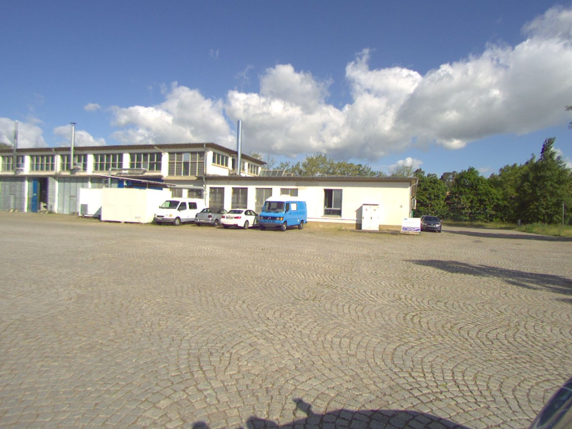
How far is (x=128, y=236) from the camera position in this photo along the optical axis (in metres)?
15.7

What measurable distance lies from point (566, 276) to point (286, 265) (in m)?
8.55

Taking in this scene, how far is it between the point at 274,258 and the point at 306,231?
532 inches

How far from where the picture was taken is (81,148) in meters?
39.4

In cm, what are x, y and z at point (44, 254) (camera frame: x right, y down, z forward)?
(-669, 105, 986)

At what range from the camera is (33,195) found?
138ft

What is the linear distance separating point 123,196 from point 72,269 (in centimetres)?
2224

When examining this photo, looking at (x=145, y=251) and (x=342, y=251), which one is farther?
(x=342, y=251)

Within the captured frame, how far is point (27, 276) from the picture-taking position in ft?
22.5

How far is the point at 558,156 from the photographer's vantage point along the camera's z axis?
173 ft

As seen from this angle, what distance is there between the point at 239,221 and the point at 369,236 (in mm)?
8801

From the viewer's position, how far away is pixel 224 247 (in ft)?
42.0

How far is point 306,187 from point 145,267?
22966mm

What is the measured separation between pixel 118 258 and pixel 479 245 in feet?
59.9

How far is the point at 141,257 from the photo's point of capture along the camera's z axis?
32.4ft

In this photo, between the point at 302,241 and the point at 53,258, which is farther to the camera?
the point at 302,241

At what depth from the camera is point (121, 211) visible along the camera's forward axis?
2827 cm

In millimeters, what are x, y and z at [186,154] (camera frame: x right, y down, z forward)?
(-9809, -5695, 35092)

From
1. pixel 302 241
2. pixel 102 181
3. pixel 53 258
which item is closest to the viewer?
pixel 53 258

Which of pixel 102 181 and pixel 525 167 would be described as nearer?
pixel 102 181

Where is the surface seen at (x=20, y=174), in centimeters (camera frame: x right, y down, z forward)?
(-3159, -462, 4237)

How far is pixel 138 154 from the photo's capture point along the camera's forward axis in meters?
39.1

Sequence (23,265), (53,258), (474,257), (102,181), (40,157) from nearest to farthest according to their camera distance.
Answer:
(23,265) < (53,258) < (474,257) < (102,181) < (40,157)
